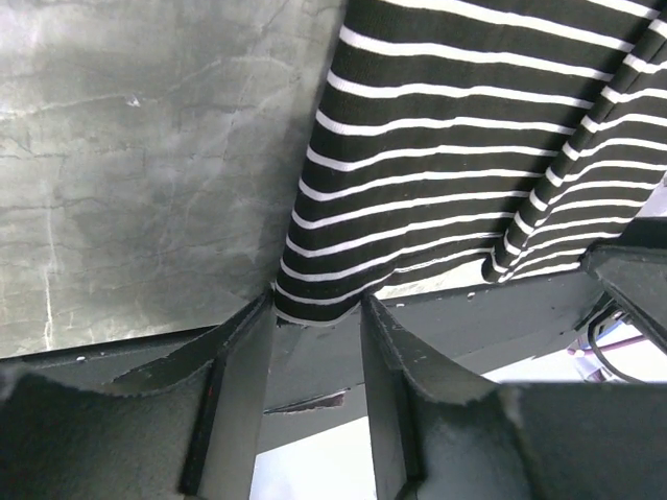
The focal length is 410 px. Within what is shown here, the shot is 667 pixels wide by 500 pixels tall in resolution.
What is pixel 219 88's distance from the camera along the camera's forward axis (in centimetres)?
9.0

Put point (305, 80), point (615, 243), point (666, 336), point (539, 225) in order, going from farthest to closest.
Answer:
point (615, 243), point (666, 336), point (539, 225), point (305, 80)

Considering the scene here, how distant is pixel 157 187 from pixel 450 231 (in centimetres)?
10.2

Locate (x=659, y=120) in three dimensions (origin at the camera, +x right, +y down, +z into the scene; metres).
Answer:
(0.129, -0.051, 0.161)

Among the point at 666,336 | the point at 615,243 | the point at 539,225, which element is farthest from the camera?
the point at 615,243

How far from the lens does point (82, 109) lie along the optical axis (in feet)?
0.26

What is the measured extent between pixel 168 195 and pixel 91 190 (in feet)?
0.06

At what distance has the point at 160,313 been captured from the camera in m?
0.13

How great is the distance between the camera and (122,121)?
86 mm

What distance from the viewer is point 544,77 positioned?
123mm

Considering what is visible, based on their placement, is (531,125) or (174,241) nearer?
(174,241)

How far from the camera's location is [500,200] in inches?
6.05

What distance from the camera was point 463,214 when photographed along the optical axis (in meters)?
0.15

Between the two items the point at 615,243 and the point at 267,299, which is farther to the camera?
the point at 615,243

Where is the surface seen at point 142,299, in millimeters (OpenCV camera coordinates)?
(-58, 15, 123)

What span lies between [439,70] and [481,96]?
22 mm

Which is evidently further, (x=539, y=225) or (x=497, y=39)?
(x=539, y=225)

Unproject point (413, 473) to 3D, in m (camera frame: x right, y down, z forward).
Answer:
(0.012, 0.034, 0.062)

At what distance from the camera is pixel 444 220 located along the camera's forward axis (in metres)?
0.15

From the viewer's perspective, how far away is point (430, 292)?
20.5 cm
